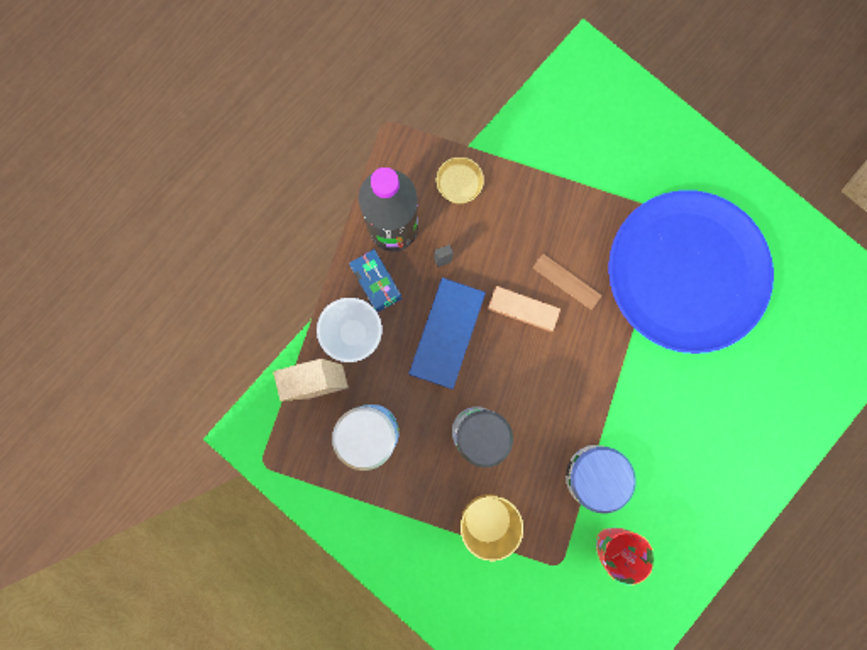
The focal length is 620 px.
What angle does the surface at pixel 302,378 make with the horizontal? About 0 deg.
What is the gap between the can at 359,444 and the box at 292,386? About 3 centimetres.
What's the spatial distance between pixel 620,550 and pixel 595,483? About 11 centimetres.
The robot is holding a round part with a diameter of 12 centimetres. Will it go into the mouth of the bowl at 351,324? No.
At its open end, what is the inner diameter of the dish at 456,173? About 6 centimetres.
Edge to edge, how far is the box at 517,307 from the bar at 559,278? About 3 centimetres.
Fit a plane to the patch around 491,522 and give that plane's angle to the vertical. About 90 deg.
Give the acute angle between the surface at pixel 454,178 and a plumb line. About 89 deg.
